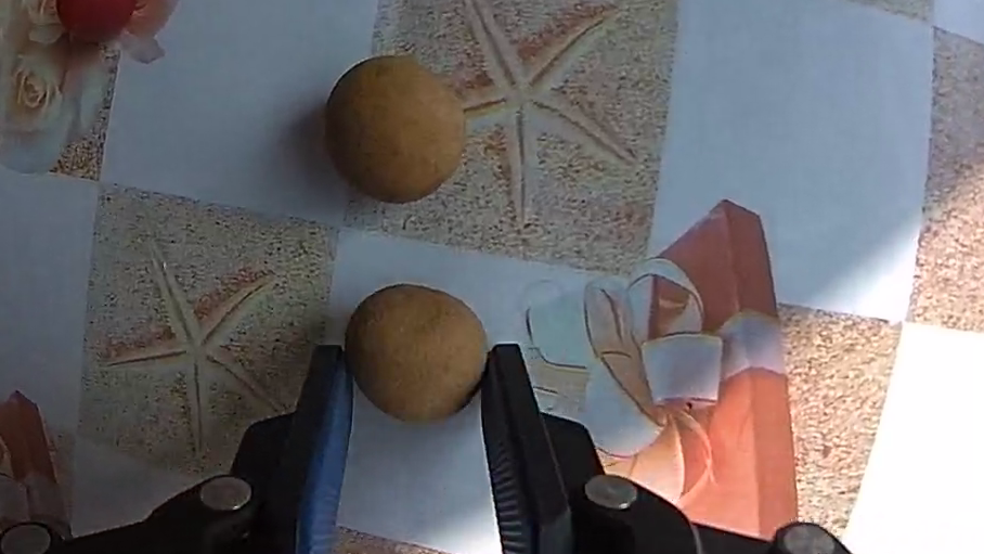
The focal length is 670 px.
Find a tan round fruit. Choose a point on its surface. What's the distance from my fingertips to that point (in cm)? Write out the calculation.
Where the fingertips would meet: pixel (418, 383), depth ≈ 12.9 cm
Tan round fruit: pixel (414, 343), depth ≈ 11.3 cm
Ahead = object depth - fingertip depth = 11.3 - 12.9 = -1.6 cm
Right of the fingertips ≈ -0.1 cm
Down from the fingertips ≈ -1.2 cm
Straight-line distance = sqrt(ahead^2 + right^2 + down^2) = sqrt((-1.6)^2 + (-0.1)^2 + (-1.2)^2) = 2.0 cm
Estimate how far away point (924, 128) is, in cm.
11.3
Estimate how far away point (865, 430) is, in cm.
11.5
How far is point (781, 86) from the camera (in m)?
0.12
